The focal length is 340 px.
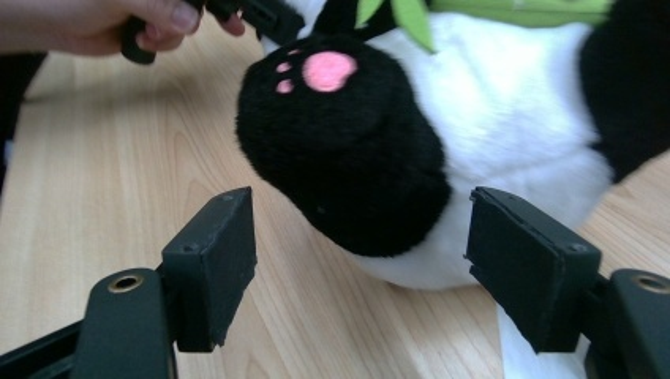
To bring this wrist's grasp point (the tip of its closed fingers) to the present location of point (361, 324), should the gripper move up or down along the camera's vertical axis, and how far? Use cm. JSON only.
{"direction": "down", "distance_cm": 5.8}

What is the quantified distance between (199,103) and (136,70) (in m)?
0.105

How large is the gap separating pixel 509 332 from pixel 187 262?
14.7cm

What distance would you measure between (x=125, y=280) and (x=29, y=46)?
0.287 metres

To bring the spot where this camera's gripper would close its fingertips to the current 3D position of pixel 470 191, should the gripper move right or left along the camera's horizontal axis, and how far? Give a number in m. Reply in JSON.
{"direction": "right", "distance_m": 0.037}

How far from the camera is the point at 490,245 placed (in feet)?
0.287

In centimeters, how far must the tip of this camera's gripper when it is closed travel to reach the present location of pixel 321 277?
7.9

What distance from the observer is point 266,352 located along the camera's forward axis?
15.7 centimetres

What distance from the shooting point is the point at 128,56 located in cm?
25.7

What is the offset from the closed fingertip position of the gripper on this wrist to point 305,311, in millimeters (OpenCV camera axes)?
(-23, 54, 56)

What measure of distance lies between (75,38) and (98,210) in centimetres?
12.5

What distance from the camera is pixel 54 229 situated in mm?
218

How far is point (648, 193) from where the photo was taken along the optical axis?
0.637ft

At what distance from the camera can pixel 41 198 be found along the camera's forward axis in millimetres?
238

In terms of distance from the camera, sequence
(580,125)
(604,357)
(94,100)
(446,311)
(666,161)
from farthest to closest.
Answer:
(94,100)
(666,161)
(446,311)
(580,125)
(604,357)

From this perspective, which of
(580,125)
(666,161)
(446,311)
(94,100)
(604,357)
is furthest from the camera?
(94,100)

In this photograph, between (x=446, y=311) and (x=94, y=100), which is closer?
(x=446, y=311)

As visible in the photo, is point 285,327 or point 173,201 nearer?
point 285,327

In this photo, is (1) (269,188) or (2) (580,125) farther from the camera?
(1) (269,188)

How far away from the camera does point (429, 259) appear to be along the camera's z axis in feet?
0.433

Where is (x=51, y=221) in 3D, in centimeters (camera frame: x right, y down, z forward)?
(-18.5, 2.1, 22.3)

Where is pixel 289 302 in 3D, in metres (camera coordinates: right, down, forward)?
(-0.022, 0.057, 0.172)

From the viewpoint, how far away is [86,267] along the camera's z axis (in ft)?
0.647

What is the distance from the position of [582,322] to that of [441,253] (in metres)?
0.062

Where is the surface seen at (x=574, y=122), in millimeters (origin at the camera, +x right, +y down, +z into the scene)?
(76, -21, 109)

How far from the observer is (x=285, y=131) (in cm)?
8.2

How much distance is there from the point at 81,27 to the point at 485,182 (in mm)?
273
